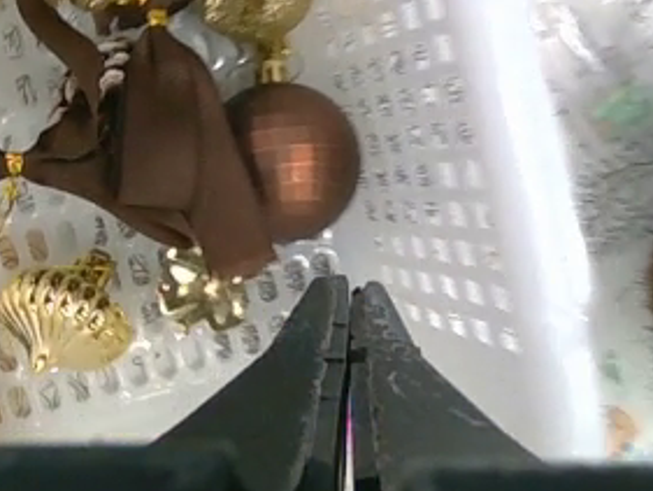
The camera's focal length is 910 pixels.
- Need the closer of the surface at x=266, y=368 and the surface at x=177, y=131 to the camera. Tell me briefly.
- It's the surface at x=266, y=368.
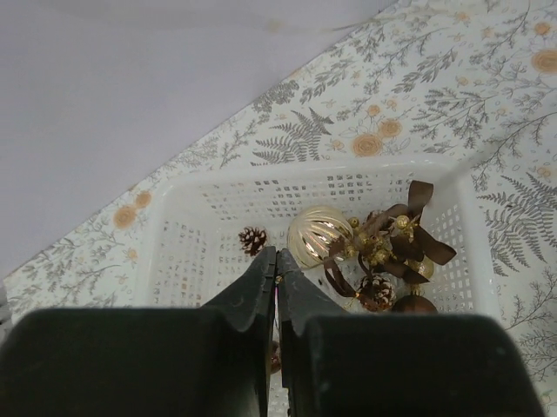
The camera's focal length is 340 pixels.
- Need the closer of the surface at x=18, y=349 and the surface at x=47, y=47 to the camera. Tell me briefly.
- It's the surface at x=18, y=349.
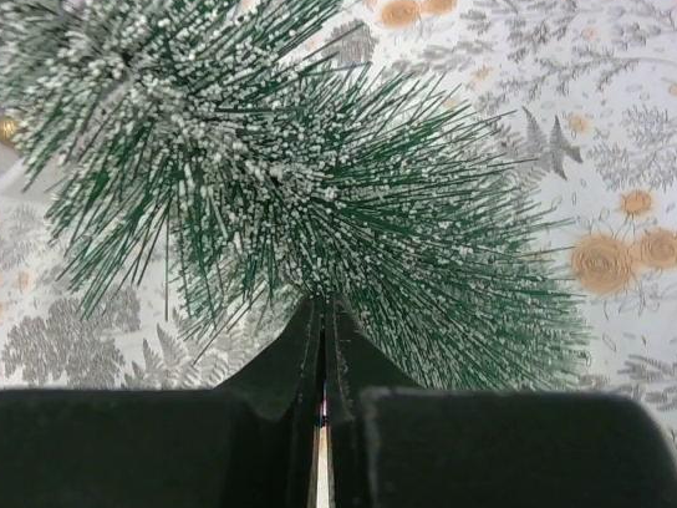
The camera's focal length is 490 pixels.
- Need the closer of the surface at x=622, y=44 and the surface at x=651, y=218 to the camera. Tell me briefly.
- It's the surface at x=651, y=218.
